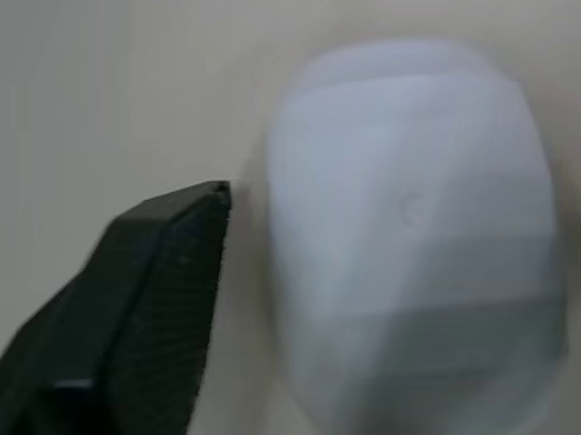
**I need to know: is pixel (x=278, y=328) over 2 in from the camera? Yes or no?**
Yes

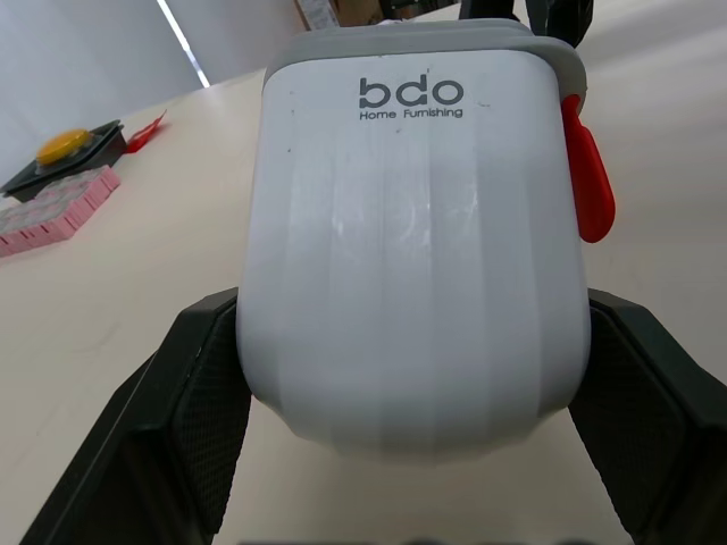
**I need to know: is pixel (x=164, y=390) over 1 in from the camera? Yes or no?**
Yes

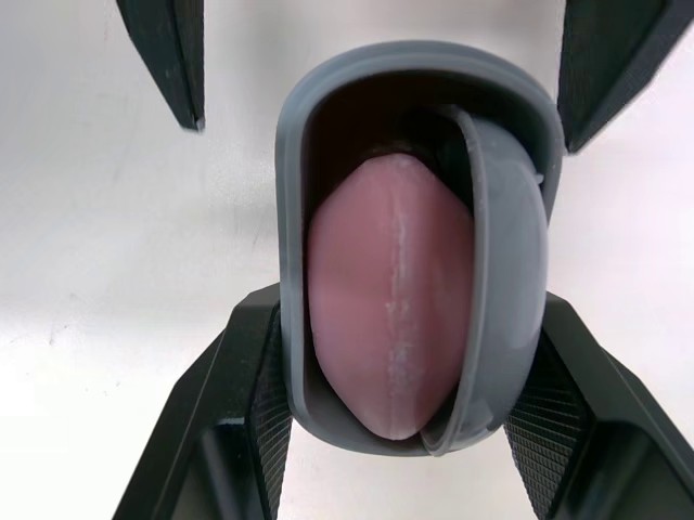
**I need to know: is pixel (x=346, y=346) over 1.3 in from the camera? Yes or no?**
Yes

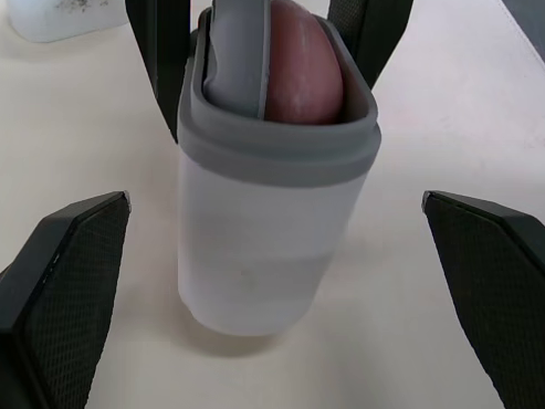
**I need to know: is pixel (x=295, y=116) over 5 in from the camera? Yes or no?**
No

